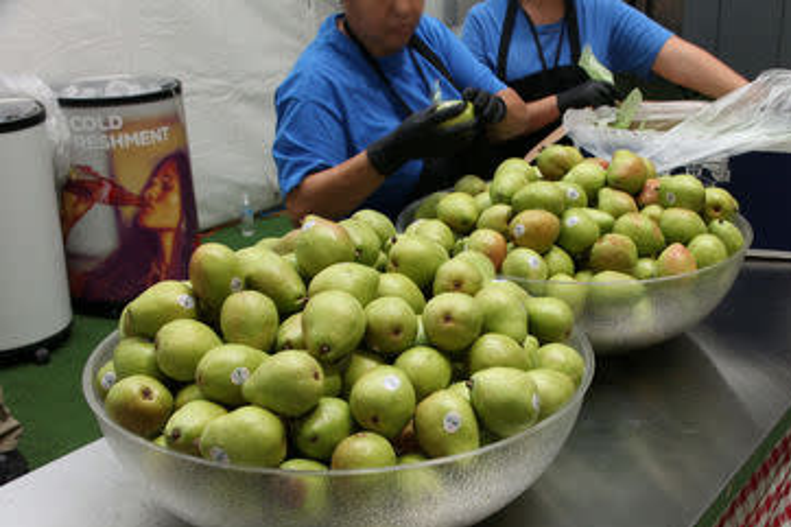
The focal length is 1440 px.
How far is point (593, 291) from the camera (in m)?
1.806
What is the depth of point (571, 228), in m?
1.860
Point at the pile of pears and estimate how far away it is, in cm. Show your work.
Location: (339, 350)
Endpoints: (99, 372), (571, 346)
Size in the image = √((571 − 99)² + (372 − 346)²) = 473 px
Actual size ≈ 51.1 cm
Distance from the camera = focal length × actual size / size in the image = 1440 × 51.1 / 473 = 155.6 cm
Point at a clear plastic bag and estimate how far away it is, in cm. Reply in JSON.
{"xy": [709, 123], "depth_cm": 232.7}
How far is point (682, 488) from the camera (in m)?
1.664
